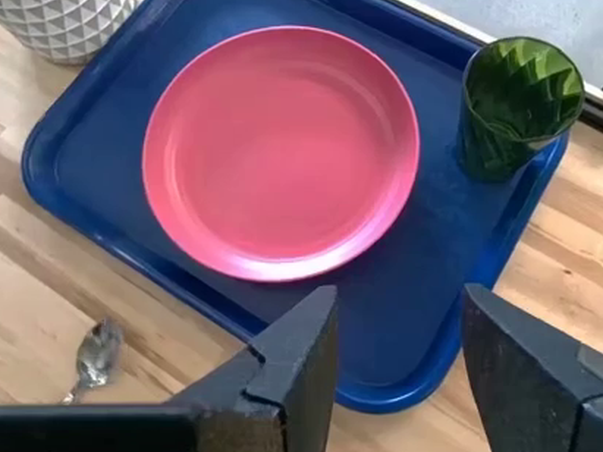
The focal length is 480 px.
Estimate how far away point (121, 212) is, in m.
0.458
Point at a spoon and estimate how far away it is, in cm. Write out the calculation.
Location: (97, 352)
Opposite edges: (76, 358), (113, 369)
Size in pixels = sqrt((113 - 76)^2 + (369 - 358)^2) = 39 px
Actual size ≈ 3.6 cm
Distance = focal length * actual size / size in pixels = 480 * 3.6 / 39 = 44.3 cm
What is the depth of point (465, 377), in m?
0.407
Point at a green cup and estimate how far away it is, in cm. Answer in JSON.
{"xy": [521, 84], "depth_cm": 39.9}
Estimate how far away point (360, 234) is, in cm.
41.8
